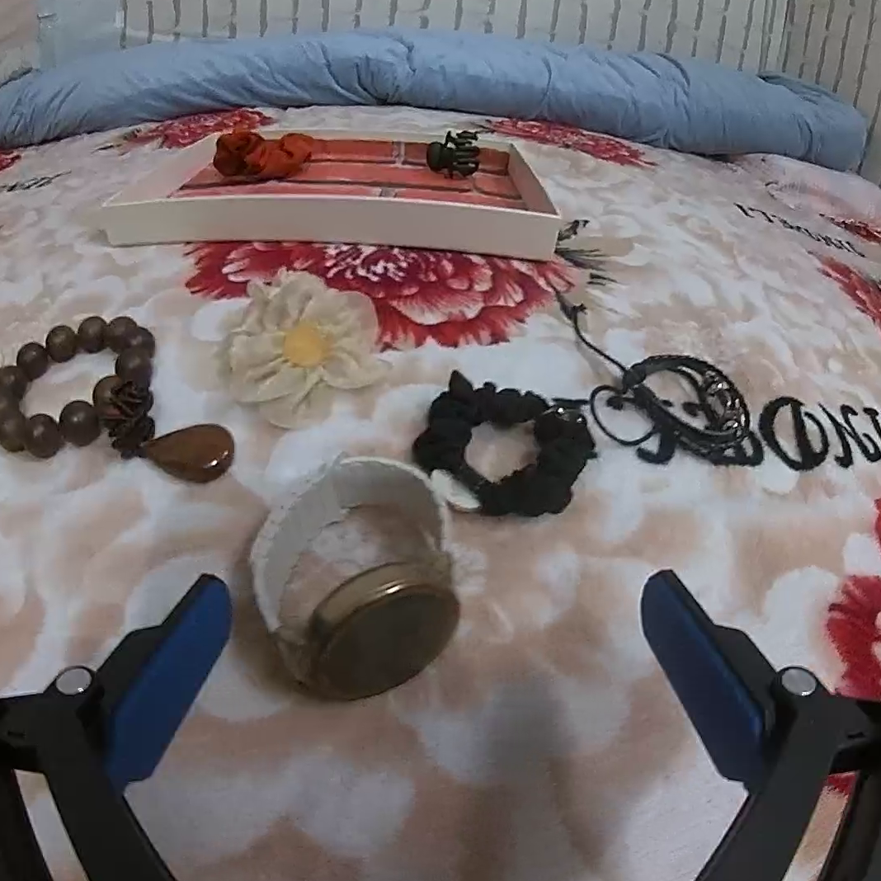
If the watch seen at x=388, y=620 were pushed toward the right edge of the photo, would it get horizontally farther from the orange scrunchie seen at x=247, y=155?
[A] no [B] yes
B
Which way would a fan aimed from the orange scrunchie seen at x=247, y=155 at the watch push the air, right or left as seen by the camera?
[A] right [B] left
A
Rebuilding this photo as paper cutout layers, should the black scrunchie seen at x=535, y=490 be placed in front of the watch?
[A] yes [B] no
B
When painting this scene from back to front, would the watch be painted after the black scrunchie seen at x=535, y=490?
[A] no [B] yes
B
